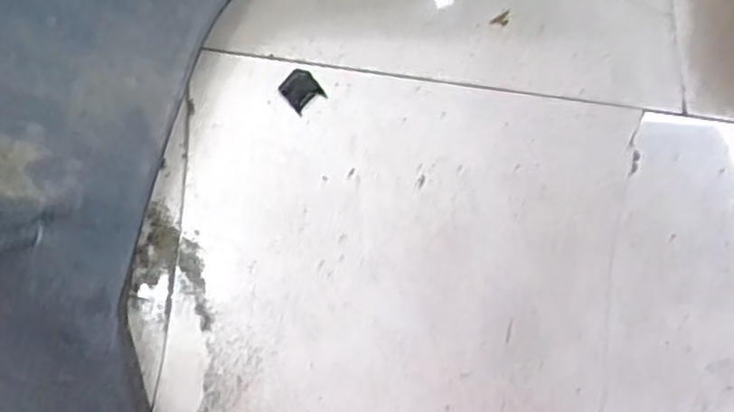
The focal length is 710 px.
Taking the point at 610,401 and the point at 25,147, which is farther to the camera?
the point at 610,401

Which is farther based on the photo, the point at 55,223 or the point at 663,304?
the point at 663,304

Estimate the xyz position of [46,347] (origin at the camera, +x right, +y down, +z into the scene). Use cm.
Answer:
(-15.1, 6.6, 33.5)

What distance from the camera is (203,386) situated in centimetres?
36.3

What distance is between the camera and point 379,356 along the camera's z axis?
37.7 cm

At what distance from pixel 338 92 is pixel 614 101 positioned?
150 millimetres

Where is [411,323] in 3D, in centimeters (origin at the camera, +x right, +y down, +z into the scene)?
(2.4, 6.2, 37.7)

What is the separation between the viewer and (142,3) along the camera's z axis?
311 mm

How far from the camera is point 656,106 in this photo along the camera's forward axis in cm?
38.6

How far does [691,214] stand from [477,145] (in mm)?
129

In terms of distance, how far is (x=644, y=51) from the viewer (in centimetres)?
38.9

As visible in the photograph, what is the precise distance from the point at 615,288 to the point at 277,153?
197 mm

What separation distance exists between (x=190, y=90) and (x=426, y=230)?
0.454 feet

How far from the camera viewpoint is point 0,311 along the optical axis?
1.088 ft

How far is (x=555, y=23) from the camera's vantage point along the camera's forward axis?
1.245 ft

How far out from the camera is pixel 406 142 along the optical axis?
0.368 m

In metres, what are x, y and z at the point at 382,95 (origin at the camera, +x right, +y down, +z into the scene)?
(0.008, -0.056, 0.364)

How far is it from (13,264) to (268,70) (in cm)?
14.9

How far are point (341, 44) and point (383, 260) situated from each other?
0.370 ft

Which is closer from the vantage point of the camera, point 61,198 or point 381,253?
point 61,198

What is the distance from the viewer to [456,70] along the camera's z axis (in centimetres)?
37.1
